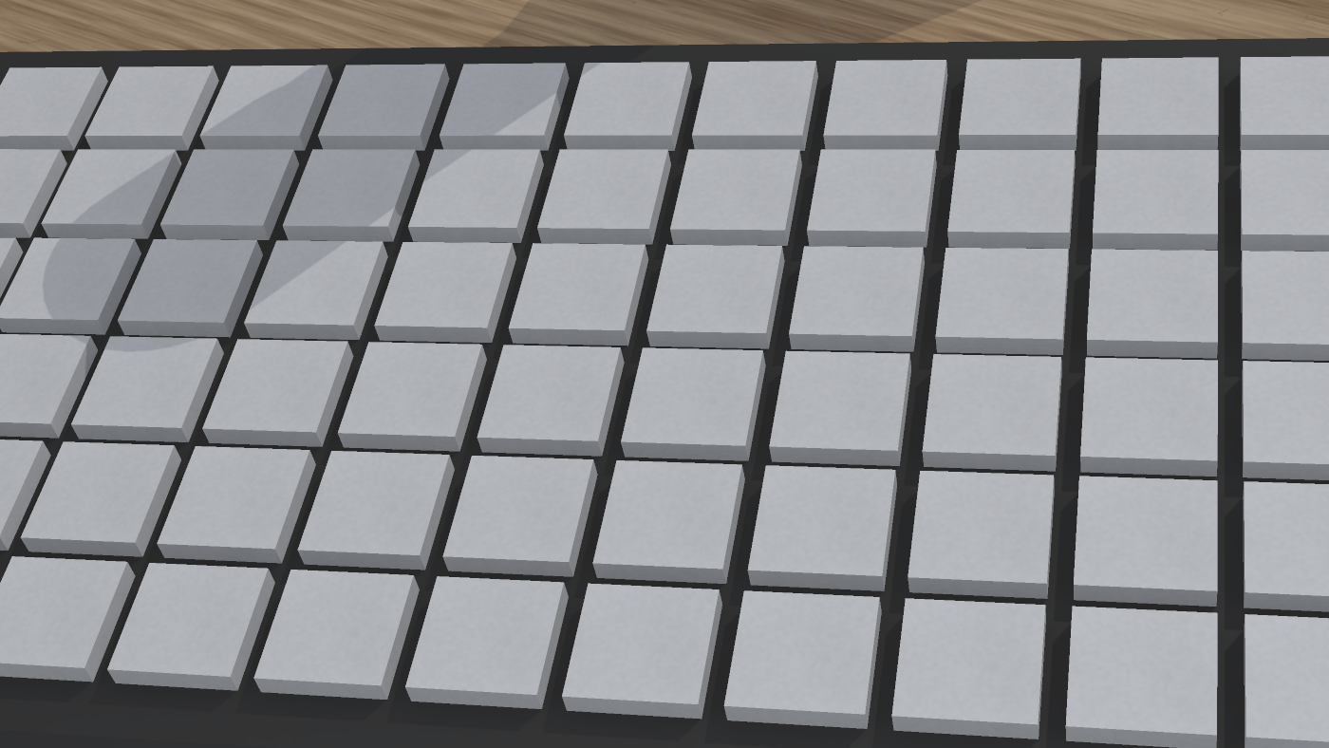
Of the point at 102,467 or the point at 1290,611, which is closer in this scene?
the point at 1290,611

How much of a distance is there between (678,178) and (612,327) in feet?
0.104

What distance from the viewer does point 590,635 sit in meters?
0.254

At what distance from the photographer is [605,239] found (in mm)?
301

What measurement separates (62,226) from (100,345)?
25 mm

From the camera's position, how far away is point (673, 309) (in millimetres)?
287

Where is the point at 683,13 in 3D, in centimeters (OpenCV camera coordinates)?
(0.3, -5.9, 35.5)

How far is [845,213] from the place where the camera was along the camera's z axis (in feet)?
0.965

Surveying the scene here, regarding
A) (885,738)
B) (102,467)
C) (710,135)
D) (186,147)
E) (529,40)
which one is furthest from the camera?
(529,40)

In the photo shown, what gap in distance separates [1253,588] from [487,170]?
12.6 cm

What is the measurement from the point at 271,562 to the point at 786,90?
102mm

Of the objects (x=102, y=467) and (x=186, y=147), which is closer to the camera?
(x=102, y=467)

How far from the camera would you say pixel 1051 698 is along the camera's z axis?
0.793 ft

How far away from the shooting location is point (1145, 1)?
0.340m

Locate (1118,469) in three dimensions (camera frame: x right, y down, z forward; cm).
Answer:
(5.5, 1.2, 26.1)

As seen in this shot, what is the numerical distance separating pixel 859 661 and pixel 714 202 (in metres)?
0.079

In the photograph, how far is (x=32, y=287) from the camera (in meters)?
0.309

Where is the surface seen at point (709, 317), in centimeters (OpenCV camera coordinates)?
(0.6, -0.7, 28.5)

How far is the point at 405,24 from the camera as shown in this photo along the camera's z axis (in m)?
0.365

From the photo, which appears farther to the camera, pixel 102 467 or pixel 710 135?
pixel 710 135

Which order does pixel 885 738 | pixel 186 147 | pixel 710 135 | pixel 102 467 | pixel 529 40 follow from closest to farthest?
1. pixel 885 738
2. pixel 102 467
3. pixel 710 135
4. pixel 186 147
5. pixel 529 40

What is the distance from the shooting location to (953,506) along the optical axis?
258mm

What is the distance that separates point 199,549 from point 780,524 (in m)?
0.074
